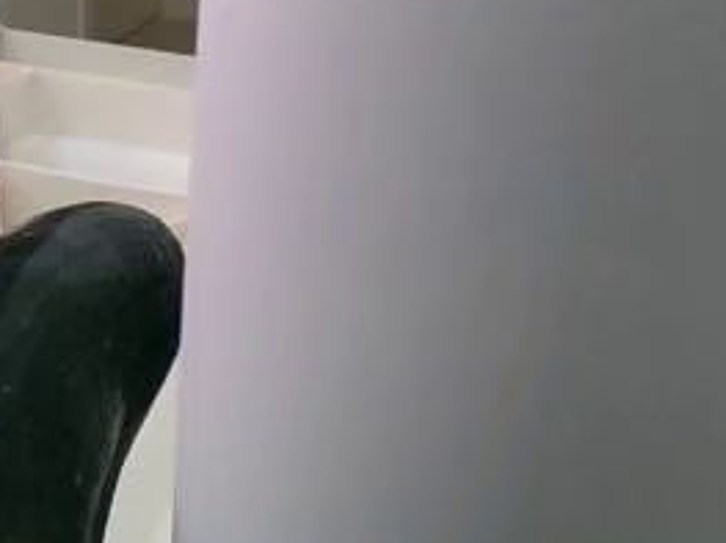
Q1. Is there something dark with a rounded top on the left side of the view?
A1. Yes, a dark, rounded object is at the left.

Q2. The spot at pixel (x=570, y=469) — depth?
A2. 6.5 centimeters

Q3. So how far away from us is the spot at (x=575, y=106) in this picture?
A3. 5.7 centimeters

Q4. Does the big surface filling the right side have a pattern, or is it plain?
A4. Plain, with soft shading

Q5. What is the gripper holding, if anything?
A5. Can't tell; no gripper is clearly visible

